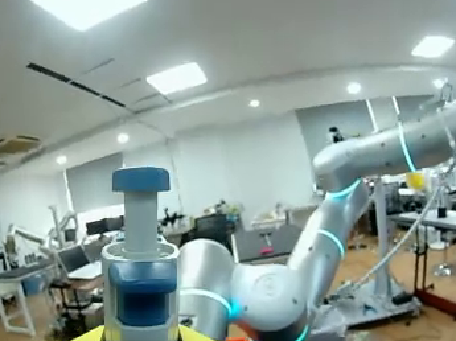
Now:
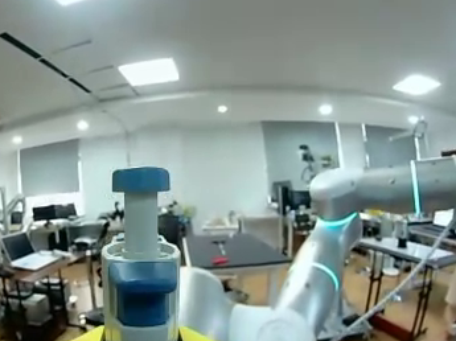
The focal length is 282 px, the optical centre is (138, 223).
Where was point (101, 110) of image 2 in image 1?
[137, 121]
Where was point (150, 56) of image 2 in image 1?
[172, 63]
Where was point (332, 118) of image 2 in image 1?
[362, 96]
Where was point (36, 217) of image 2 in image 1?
[89, 232]
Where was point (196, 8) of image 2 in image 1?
[205, 11]
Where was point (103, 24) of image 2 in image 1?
[122, 41]
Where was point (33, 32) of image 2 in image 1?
[58, 58]
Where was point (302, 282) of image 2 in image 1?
[306, 247]
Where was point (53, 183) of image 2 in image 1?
[103, 197]
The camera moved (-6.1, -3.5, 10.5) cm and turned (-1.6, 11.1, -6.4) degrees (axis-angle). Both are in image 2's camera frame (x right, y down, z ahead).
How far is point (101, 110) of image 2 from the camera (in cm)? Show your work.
In image 1: (137, 121)
Lens distortion: too large to triangulate
Estimated depth: about 387.4 cm
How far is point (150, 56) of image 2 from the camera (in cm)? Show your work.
In image 1: (172, 63)
Lens distortion: too large to triangulate
Estimated depth: about 248.3 cm
